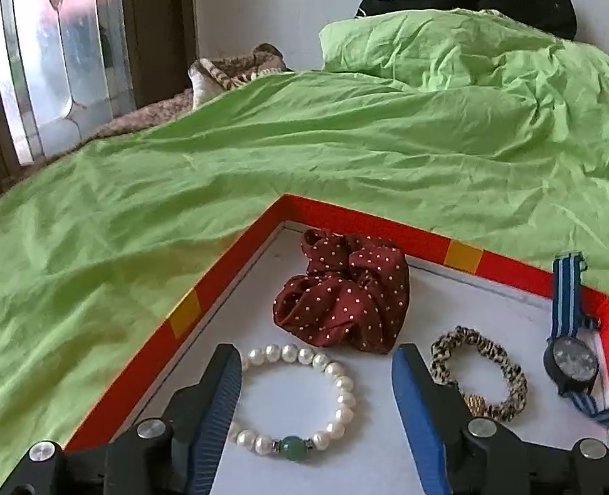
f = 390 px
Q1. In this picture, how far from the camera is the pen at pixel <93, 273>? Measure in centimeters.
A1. I don't see any pen in this image.

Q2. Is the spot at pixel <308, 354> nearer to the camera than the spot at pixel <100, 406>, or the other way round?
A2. The spot at pixel <100, 406>

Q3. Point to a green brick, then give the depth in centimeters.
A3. This image doesn't seem to have a green brick in it.

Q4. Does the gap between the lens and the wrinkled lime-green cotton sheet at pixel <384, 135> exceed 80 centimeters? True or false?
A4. False

